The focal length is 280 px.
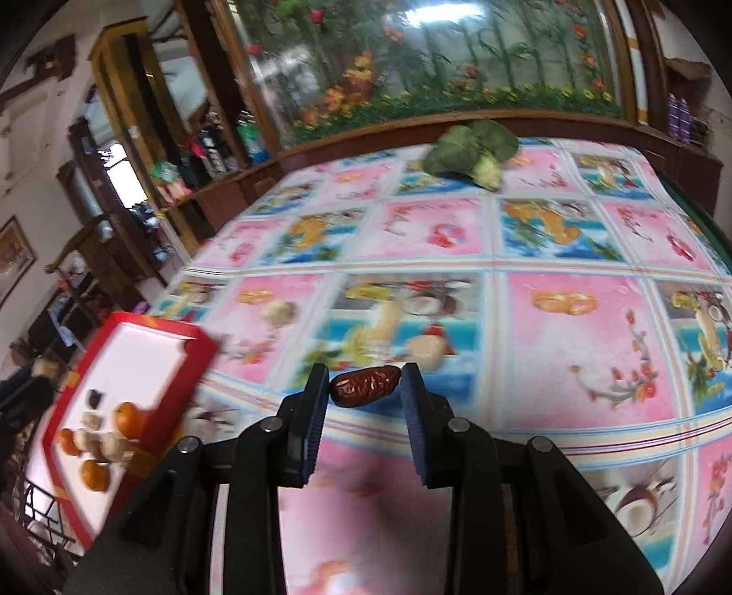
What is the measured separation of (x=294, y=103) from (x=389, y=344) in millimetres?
1457

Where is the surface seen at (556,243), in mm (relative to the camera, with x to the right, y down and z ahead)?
(179, -54, 211)

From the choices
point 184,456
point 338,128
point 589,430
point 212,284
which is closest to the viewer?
point 184,456

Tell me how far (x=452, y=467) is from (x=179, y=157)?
2374 millimetres

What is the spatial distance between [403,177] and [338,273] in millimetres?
241

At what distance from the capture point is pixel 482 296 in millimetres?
195

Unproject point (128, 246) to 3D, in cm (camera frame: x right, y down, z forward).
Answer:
(-292.9, -69.3, 256.7)

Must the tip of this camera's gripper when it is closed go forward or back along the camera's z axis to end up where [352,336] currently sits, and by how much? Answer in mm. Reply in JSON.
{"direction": "forward", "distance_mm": 76}

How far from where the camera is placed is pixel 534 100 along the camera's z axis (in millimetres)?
783

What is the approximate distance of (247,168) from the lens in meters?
1.334

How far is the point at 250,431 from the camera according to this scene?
0.072 meters

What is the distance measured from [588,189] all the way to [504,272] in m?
0.233

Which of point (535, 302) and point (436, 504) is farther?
point (535, 302)

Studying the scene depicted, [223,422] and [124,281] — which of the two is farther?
[124,281]

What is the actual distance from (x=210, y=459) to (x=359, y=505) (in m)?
0.089

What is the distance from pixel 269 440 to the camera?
0.229 ft

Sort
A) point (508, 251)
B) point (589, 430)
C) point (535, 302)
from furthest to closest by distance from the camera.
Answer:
point (508, 251), point (535, 302), point (589, 430)

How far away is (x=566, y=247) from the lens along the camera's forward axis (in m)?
0.204

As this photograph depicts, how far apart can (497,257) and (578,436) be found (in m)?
0.160

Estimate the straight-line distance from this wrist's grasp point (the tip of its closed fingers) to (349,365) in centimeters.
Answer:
6.0

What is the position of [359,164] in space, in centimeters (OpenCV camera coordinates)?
(-0.7, -26.7, 50.2)

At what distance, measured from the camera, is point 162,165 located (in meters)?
1.384

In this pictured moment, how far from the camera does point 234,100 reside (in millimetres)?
1184

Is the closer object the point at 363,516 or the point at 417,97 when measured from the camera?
the point at 363,516

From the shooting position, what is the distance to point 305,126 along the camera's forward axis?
1201 mm

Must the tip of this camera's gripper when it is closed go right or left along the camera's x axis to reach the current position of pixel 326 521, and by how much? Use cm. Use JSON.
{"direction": "left", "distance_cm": 2.0}

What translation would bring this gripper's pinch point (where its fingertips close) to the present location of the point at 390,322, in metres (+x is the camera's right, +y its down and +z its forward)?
(0.019, -0.022, 0.075)
